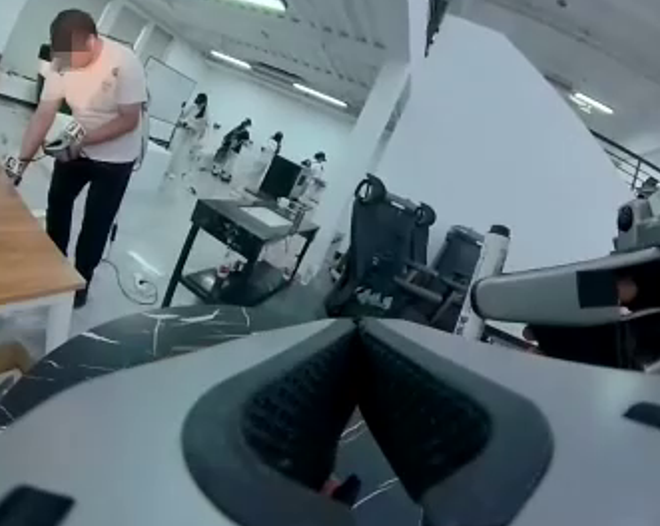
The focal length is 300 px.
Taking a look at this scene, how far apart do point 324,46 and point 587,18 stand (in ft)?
17.474

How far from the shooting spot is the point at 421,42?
2519 millimetres

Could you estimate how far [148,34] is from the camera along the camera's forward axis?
413.4cm

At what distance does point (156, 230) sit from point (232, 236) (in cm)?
191.8

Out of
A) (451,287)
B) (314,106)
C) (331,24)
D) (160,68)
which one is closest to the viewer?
(451,287)

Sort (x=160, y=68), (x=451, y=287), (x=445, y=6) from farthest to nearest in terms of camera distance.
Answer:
(x=160, y=68), (x=445, y=6), (x=451, y=287)

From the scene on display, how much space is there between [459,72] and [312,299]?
3.371 meters

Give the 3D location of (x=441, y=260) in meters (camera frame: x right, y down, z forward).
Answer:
(1.163, 0.001, 3.087)

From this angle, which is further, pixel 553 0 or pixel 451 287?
pixel 553 0

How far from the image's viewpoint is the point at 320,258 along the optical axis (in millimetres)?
2931

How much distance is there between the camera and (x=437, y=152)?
345.2 cm

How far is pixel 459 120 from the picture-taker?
130.41 inches

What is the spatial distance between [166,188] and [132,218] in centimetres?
157.6

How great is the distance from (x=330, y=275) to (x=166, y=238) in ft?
5.848

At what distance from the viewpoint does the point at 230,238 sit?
1737mm

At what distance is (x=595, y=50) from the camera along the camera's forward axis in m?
3.949

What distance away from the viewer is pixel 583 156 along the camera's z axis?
9.990ft

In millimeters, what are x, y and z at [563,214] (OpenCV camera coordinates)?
(3021, -470, 3269)

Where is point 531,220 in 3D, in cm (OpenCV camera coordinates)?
(255.8, -42.6, 337.1)

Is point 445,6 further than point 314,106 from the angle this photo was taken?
No

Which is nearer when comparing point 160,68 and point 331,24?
point 331,24

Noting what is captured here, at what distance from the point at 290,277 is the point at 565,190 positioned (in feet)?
11.685

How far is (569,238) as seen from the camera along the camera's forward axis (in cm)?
331.6
